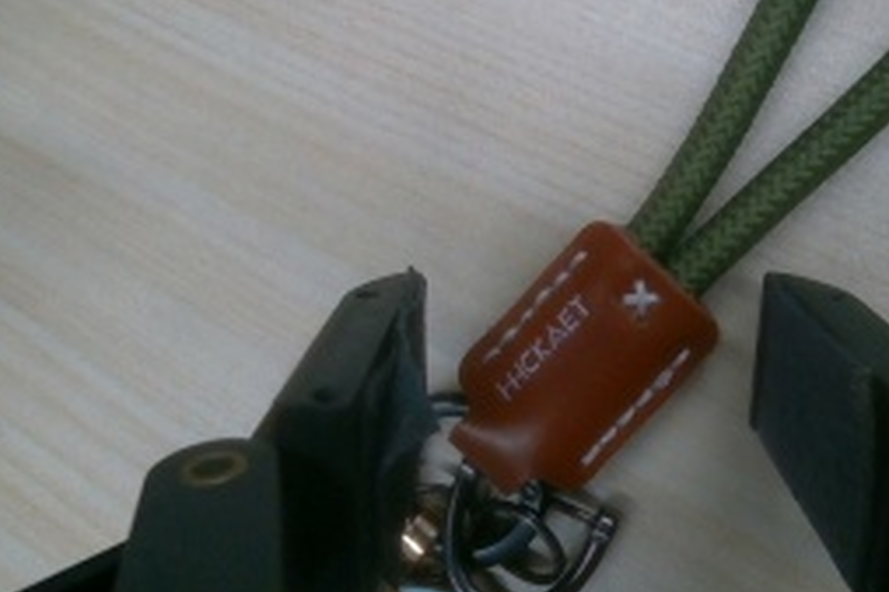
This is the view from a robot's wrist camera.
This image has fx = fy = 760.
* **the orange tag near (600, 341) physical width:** 0.025 m
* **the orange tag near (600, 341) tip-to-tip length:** 0.040 m
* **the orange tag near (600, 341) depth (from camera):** 0.106 m
